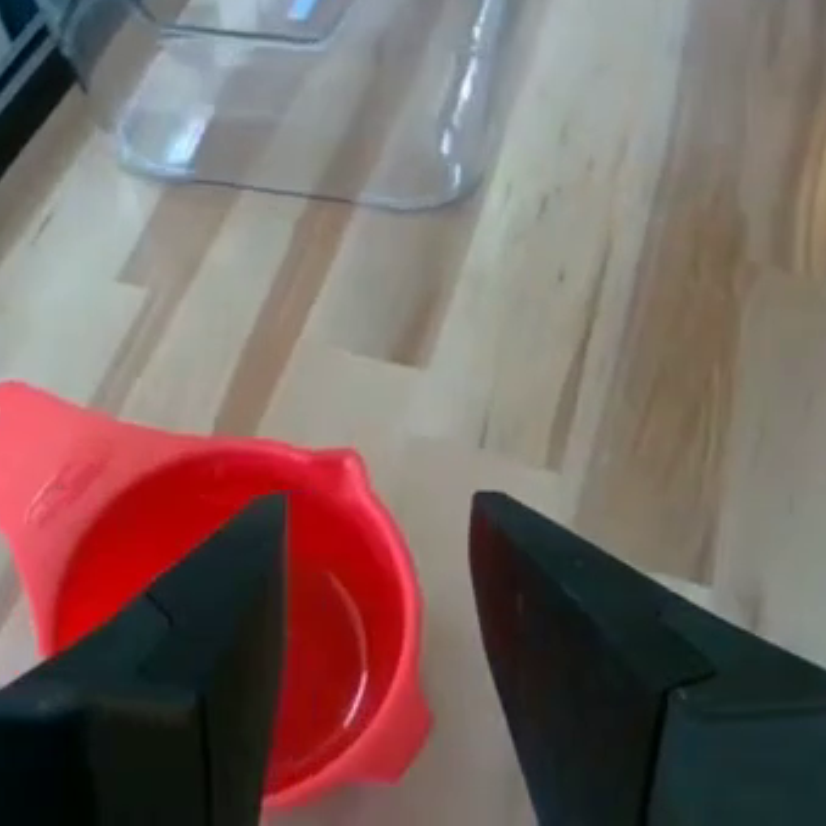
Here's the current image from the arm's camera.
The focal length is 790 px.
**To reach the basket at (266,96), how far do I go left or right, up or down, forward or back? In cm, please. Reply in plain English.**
In the tool frame, the basket at (266,96) is offset from the fingertips by 3.2 cm to the left, 6.0 cm up and 25.0 cm forward.

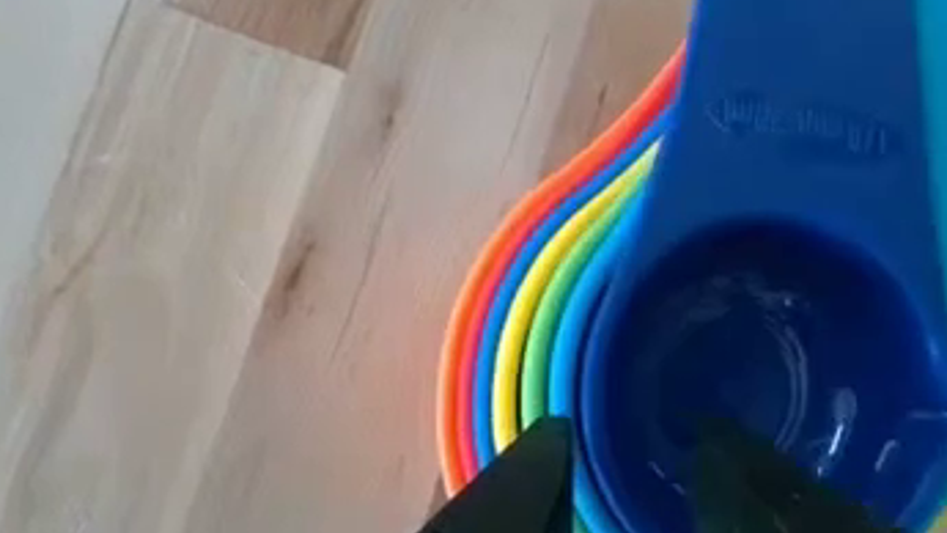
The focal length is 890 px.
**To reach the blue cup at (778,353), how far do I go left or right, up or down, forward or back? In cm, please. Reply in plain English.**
In the tool frame, the blue cup at (778,353) is offset from the fingertips by 2.3 cm to the right, 0.3 cm up and 2.7 cm forward.

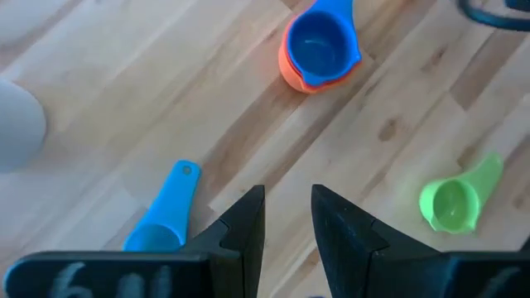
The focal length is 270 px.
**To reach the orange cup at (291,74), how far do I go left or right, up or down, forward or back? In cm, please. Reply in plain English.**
In the tool frame, the orange cup at (291,74) is offset from the fingertips by 1.6 cm to the right, 3.5 cm up and 20.6 cm forward.

